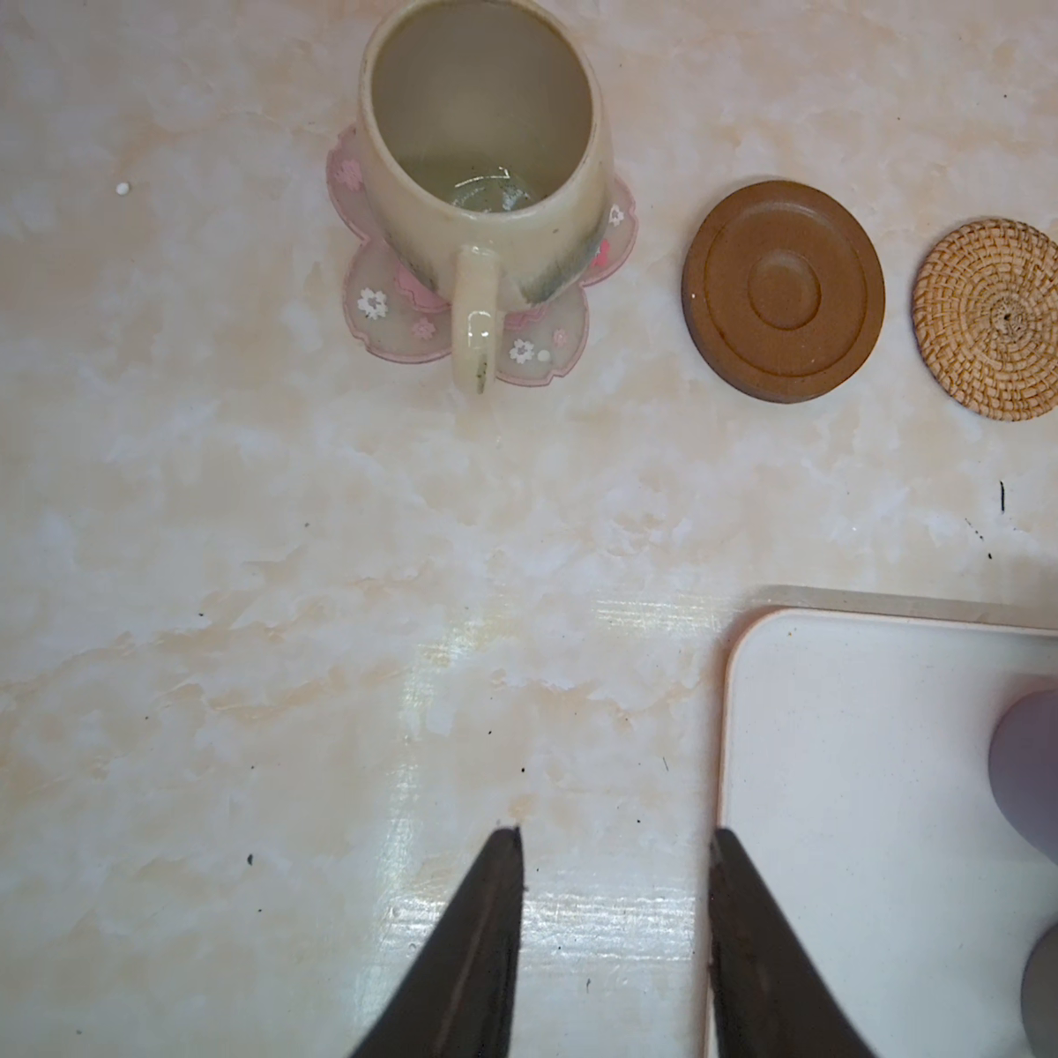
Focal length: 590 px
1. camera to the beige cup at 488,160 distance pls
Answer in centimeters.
I'd estimate 28.0 cm.
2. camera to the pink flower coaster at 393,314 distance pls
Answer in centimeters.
I'd estimate 29.2 cm.
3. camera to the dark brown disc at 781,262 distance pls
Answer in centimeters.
I'd estimate 31.6 cm.
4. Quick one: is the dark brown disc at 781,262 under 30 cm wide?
yes
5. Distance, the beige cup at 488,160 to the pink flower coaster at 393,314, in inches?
It's about 3.2 in.
